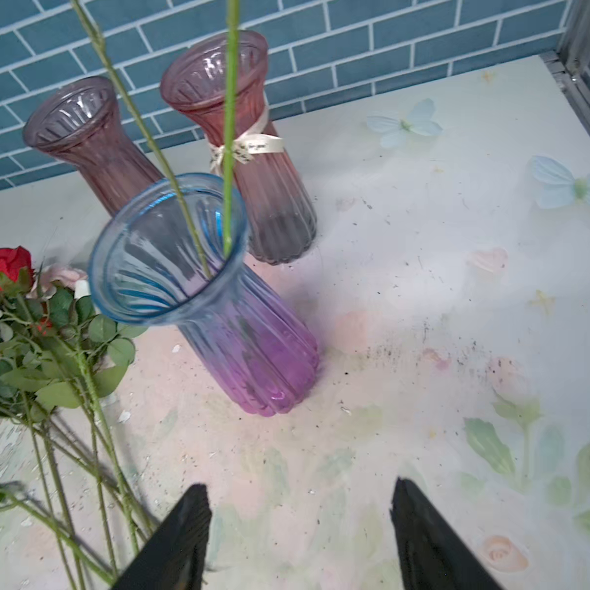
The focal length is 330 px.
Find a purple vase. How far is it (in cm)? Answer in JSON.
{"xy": [247, 335], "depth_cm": 25.5}
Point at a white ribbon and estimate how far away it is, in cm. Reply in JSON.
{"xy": [253, 142], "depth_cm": 29.0}
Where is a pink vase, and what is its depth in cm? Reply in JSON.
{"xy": [283, 222], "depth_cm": 39.2}
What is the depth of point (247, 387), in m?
0.295
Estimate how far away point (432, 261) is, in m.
0.396
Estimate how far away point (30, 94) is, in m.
0.592
